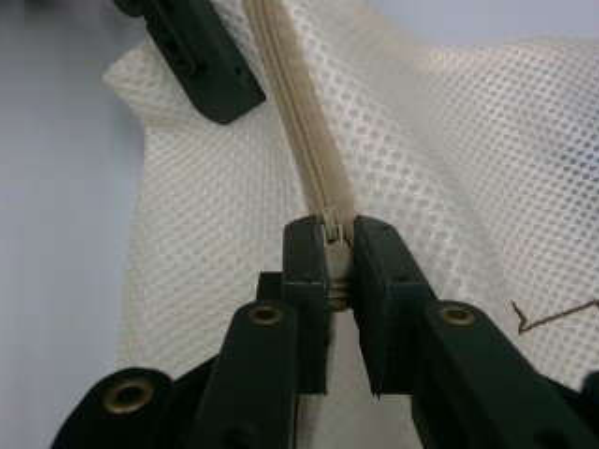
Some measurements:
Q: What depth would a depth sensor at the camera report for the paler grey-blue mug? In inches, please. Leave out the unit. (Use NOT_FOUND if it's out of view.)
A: NOT_FOUND
Q: Estimate the real-world distance between point x=459, y=204 and the tan zipper at x=298, y=120. In inches, please. Leave out the unit. (Use NOT_FOUND if it's out of view.)
A: 2.0
